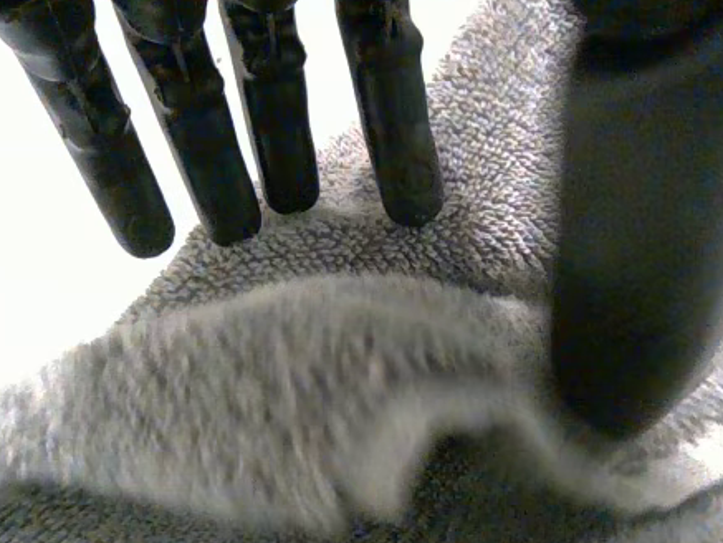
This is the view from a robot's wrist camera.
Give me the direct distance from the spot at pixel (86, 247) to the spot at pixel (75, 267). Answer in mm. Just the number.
33

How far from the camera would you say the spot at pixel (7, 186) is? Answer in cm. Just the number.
62.9

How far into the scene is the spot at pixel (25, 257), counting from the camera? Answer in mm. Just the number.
634

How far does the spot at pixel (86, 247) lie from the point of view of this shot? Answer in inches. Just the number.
23.9

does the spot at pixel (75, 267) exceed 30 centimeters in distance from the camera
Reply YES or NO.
YES

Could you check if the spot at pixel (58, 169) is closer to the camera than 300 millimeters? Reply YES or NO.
NO

